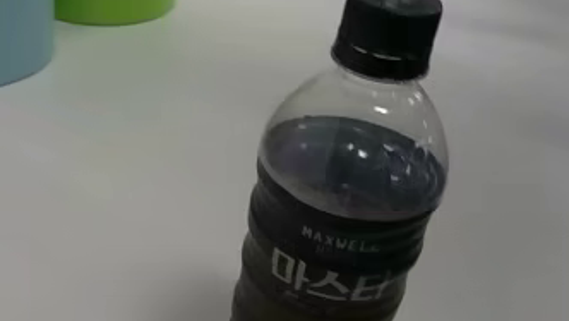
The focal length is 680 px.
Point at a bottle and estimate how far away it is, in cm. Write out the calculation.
Position in the image: (335, 236)
Edge pixels: (256, 183), (430, 218)
Apparent size = √((430 − 256)² + (218 − 183)²) = 177 px
Physical size ≈ 6.3 cm
Distance from the camera = focal length × physical size ÷ apparent size = 680 × 6.3 ÷ 177 = 24.2 cm
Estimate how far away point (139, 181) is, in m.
0.435
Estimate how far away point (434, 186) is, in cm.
23.2
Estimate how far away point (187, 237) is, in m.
0.393
